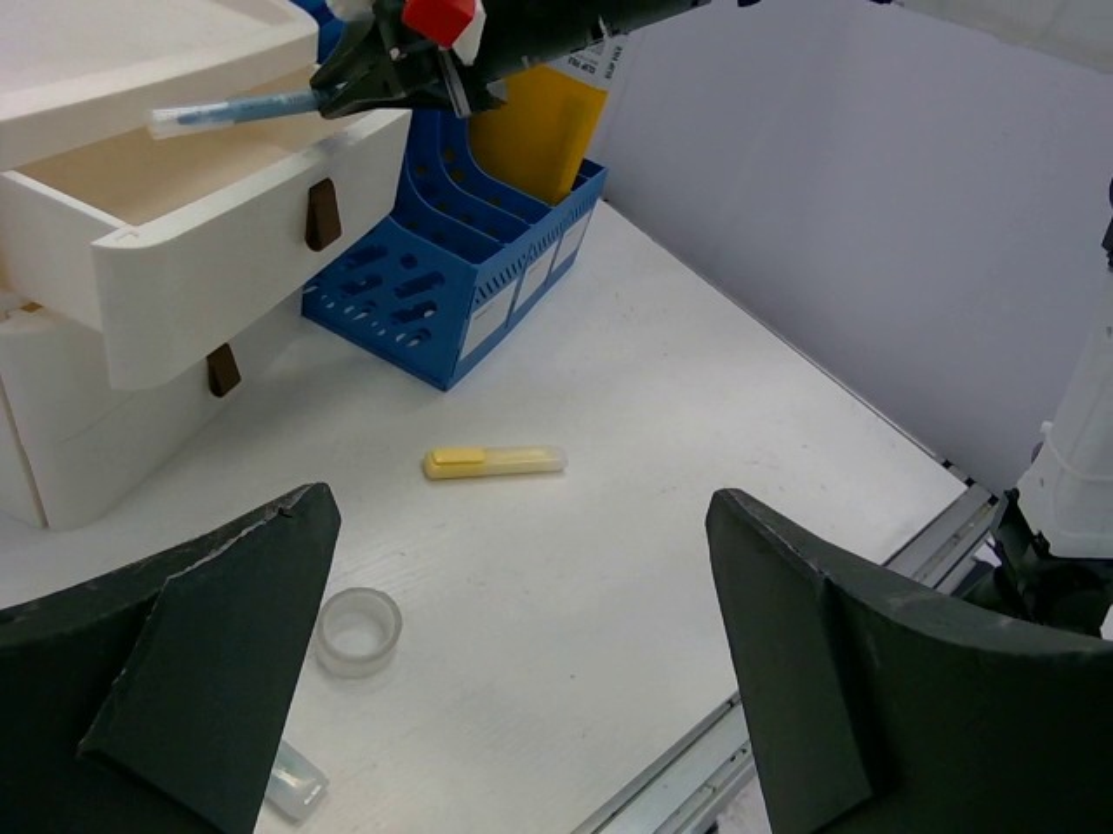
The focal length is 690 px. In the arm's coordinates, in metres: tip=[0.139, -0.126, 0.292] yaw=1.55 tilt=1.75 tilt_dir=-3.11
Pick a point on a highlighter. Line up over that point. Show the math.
Highlighter: pixel (226, 115)
Where the gripper would land: below the picture
Offset right in the picture ≈ -0.145 m
Offset up in the picture ≈ 0.238 m
Picture right, in the arm's axes = (cos(yaw), sin(yaw)) = (cos(1.55), sin(1.55)) = (0.021, 1.000)
Picture up, in the arm's axes = (-sin(yaw), cos(yaw)) = (-1.000, 0.021)
Move = offset right · picture right + offset up · picture up = -0.145 · (0.021, 1.000) + 0.238 · (-1.000, 0.021) = (-0.241, -0.140) m
New position = tip + move = (0.139, -0.126) + (-0.241, -0.140) = (-0.102, -0.266) m
Length of the move = √((-0.241)² + (-0.140)²) = 0.279 m
Lined up before the move (within 0.02 m)? 0.279 ≥ 0.02, so no
